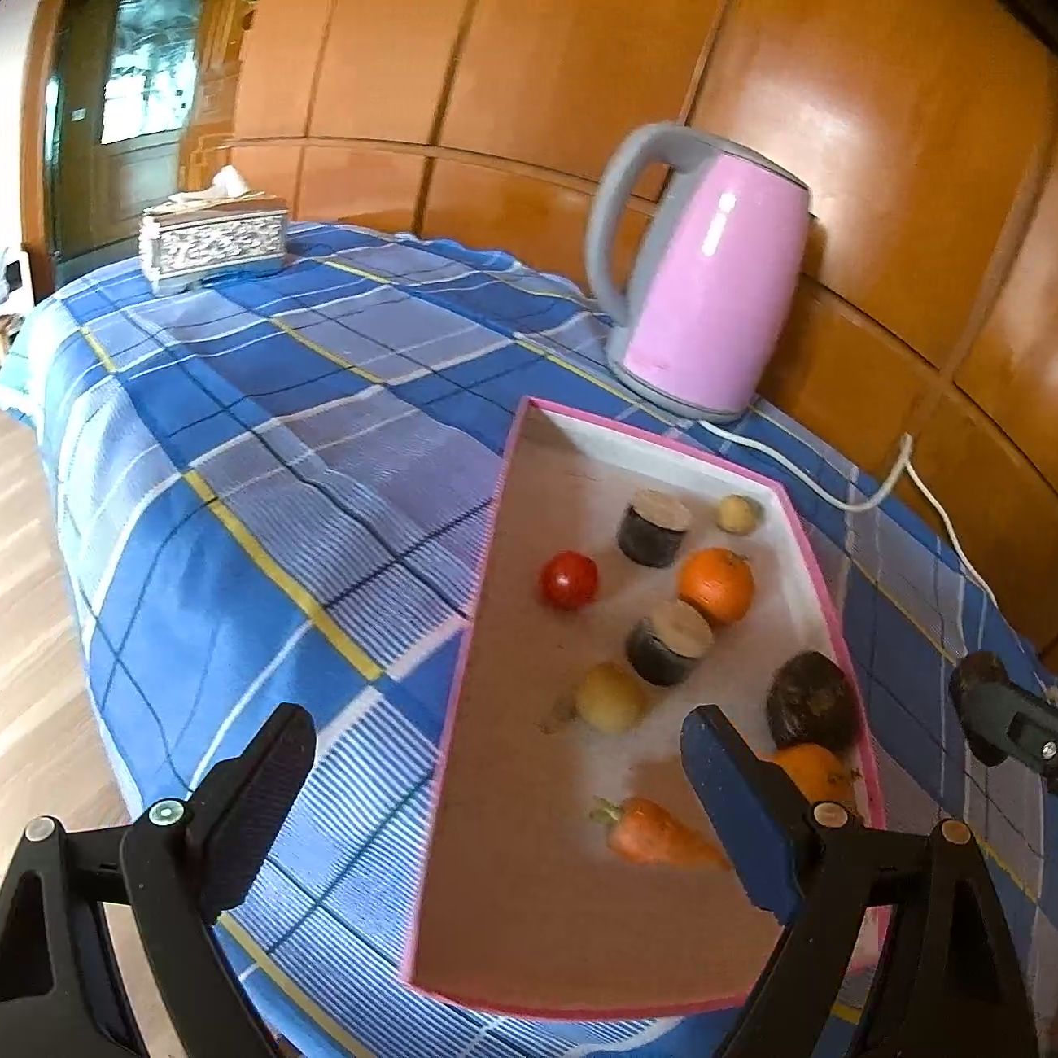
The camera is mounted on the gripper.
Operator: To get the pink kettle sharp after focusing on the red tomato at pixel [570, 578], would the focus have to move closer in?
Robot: no
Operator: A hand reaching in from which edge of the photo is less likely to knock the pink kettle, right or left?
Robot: left
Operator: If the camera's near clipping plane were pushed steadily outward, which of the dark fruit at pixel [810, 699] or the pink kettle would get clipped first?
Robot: the dark fruit
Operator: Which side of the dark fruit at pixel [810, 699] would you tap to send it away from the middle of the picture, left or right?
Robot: left
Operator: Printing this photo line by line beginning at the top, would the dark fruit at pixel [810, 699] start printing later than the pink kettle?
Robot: yes
